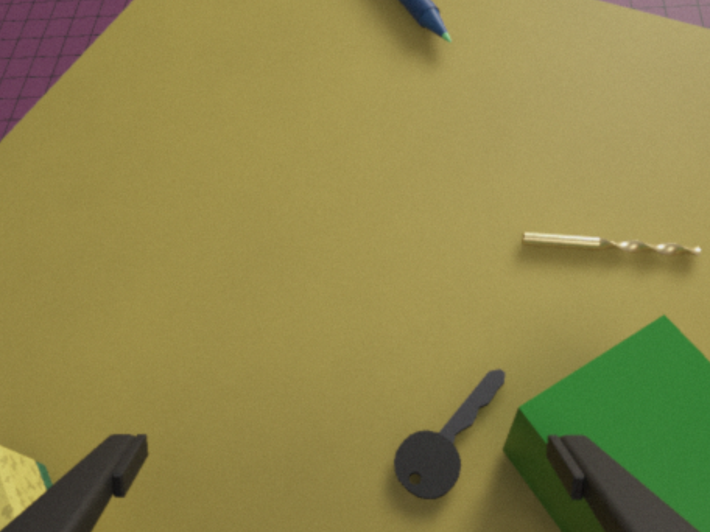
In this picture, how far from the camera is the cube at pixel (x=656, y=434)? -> ~6.6in.
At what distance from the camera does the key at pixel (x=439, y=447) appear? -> ~8.4in.
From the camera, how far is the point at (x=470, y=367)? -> ~9.0in.
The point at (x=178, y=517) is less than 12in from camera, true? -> Yep.
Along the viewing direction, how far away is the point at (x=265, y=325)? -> ~9.6in.
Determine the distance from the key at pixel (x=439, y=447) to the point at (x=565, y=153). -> ~5.0in.
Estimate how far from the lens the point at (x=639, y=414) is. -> ~6.7in.
